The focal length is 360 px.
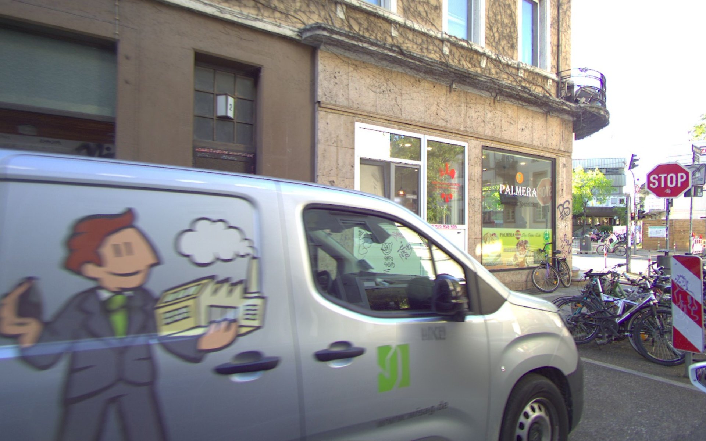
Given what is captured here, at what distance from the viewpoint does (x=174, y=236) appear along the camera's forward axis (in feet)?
4.48

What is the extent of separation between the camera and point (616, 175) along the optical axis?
7329 centimetres

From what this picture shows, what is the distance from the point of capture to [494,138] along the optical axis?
8.41 m

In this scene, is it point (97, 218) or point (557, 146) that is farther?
point (557, 146)

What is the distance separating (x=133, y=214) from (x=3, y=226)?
42 centimetres

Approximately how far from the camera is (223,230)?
53.4 inches

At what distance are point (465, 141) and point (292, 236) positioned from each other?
23.4 ft

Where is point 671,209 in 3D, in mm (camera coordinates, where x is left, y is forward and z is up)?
(-27037, 31017, 1139)

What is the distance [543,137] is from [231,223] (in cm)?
979

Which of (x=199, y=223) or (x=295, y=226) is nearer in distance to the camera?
(x=199, y=223)

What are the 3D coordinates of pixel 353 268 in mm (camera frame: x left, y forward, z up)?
(25, 3395, -410)

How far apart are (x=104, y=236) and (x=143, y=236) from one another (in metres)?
0.13

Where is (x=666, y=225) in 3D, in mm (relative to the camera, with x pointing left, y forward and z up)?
(-25936, 30193, -186)

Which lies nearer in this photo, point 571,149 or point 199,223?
point 199,223

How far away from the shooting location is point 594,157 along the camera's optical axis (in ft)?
244

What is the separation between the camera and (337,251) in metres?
3.25

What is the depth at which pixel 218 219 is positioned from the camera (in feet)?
4.55

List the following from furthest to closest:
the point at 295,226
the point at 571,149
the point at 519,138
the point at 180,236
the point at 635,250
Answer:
1. the point at 635,250
2. the point at 571,149
3. the point at 519,138
4. the point at 295,226
5. the point at 180,236

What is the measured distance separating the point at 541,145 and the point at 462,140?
280 centimetres

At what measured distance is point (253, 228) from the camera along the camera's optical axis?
151 cm

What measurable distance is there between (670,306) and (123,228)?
206 inches

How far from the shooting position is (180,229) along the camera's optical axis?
4.48 feet

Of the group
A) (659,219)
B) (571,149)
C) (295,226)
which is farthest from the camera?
(659,219)
